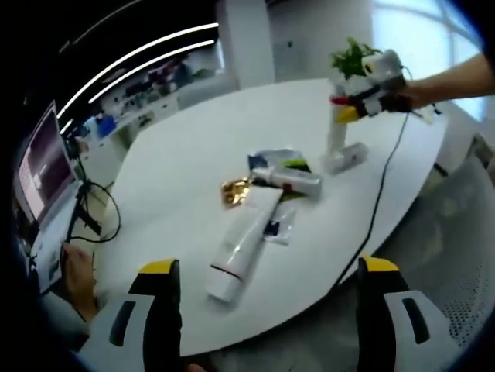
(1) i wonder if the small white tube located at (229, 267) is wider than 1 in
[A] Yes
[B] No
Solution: [A]
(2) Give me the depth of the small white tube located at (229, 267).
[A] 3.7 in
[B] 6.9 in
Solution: [B]
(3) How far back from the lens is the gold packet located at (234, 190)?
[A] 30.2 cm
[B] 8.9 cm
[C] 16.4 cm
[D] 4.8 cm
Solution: [A]
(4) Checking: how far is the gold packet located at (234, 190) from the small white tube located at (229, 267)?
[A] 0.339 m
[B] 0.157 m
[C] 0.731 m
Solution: [B]
